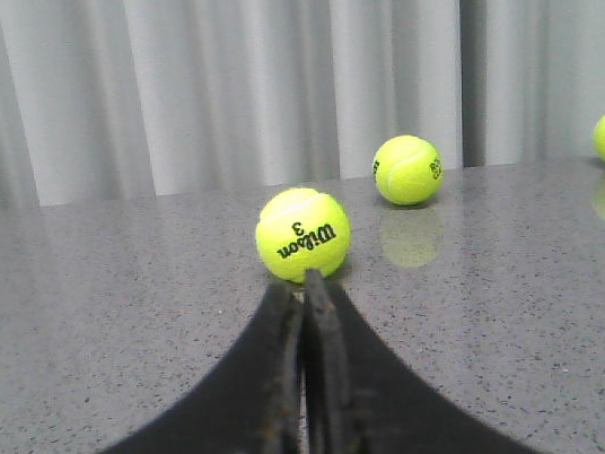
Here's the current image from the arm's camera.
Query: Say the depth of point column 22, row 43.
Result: 60cm
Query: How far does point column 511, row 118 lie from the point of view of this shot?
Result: 64cm
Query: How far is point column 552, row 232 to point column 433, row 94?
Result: 25cm
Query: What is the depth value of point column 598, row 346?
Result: 29cm
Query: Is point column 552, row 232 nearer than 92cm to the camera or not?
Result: yes
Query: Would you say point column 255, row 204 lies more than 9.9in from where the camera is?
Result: yes
